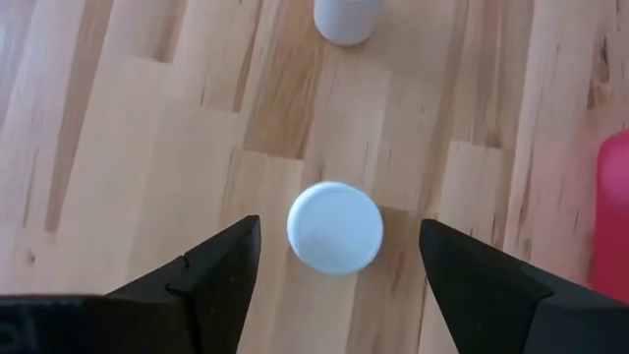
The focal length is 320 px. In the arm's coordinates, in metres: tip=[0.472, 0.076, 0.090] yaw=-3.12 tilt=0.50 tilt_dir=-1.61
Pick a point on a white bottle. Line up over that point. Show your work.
White bottle: at (335, 226)
Where the gripper would land: (342, 234)
Offset right in the picture ≈ -0.003 m
Offset up in the picture ≈ 0.003 m
Picture right, in the arm's axes = (cos(yaw), sin(yaw)) = (cos(-3.12), sin(-3.12)) = (-1.000, -0.022)
Picture up, in the arm's axes = (-sin(yaw), cos(yaw)) = (0.022, -1.000)
Move = offset right × picture right + offset up × picture up = -0.003 × (-1.000, -0.022) + 0.003 × (0.022, -1.000) = (0.003, -0.003) m
New position = tip + move = (0.472, 0.076) + (0.003, -0.003) = (0.475, 0.073) m
Distance to move = √(0.003² + (-0.003)²) = 0.004 m
Already lined up (within 0.02 m)? 0.004 < 0.02, so yes
